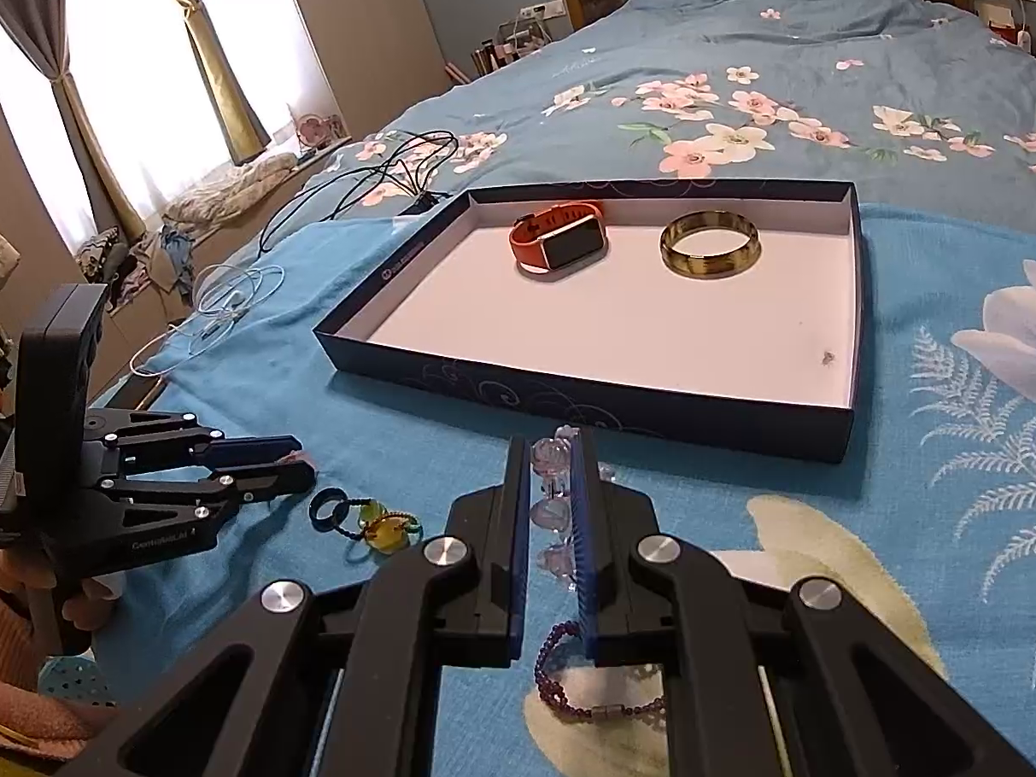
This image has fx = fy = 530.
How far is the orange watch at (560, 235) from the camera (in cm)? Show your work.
Real size ≈ 6.3 cm
Endpoints: (513, 253), (603, 219)
Size in pixels = sqrt((603 - 513)^2 + (253 - 219)^2) = 96 px
Distance from the camera = focal length * real size / size in pixels = 530 * 6.3 / 96 = 34.8 cm
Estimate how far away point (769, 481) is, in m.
0.183
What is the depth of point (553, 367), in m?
0.270
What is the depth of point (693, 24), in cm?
128.2
